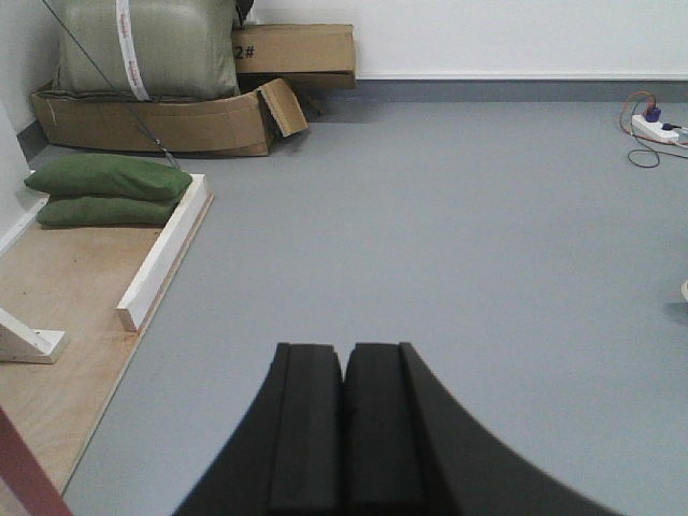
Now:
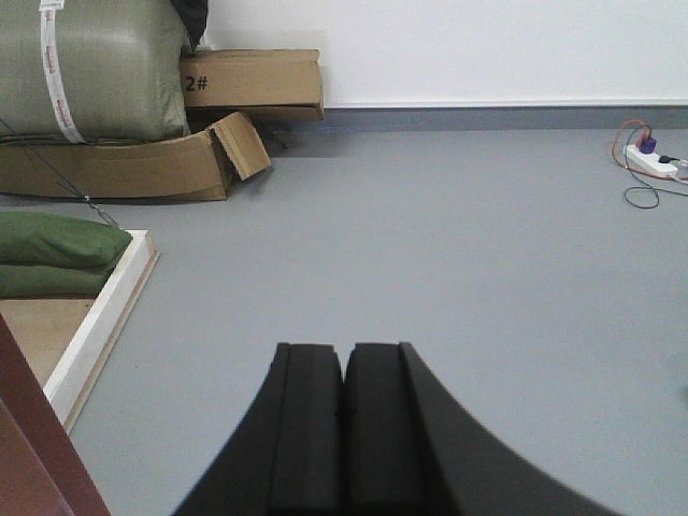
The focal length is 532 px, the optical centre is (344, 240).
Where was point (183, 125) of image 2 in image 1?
[234, 86]
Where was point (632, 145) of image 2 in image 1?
[639, 115]
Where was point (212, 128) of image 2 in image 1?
[259, 90]
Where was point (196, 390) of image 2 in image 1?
[251, 296]
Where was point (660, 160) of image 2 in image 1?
[663, 128]
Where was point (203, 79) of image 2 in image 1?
[250, 48]
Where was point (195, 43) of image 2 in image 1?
[243, 17]
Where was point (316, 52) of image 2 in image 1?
[350, 26]
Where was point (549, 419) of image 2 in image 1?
[547, 323]
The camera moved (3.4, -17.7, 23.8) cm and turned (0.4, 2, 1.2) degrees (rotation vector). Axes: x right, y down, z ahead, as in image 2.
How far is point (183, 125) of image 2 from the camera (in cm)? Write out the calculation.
Same point in image 1: (234, 86)
Lens distortion: small
With the camera's turn undone = (234, 86) rotated by (-0.4, -2, -1.2) degrees = (212, 91)
Shift in y = 91 - 125 = -34 px
Pixels from centre = 91 - 240 = -149 px
Depth = (focal length · move down - pixels from centre · move ahead) / shift = (532 · (-17.7) - (-149) · 23.8) / (-34) = (-9416.4 - (-3546.2)) / (-34) = -5870.2 / (-34) = 172.7 cm
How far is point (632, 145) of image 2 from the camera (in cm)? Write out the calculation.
Same point in image 1: (639, 115)
Lens distortion: small
With the camera's turn undone = (639, 115) rotated by (-0.4, -2, -1.2) degrees = (612, 115)
Shift in y = 115 - 145 = -30 px
Pixels from centre = 115 - 240 = -125 px
Depth = (focal length · move down - pixels from centre · move ahead) / shift = (532 · (-17.7) - (-125) · 23.8) / (-30) = (-9416.4 - (-2975)) / (-30) = -6441.4 / (-30) = 214.7 cm
